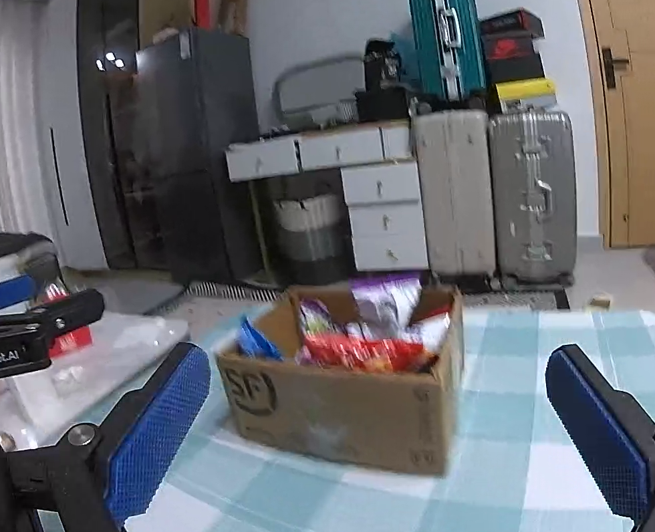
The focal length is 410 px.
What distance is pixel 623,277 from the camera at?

157.3 cm

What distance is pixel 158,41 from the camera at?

217.1 cm

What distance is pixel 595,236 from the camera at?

200.6 cm

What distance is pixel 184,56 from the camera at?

210.8 cm

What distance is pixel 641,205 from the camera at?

186.6 cm

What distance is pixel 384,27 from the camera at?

206.7 cm

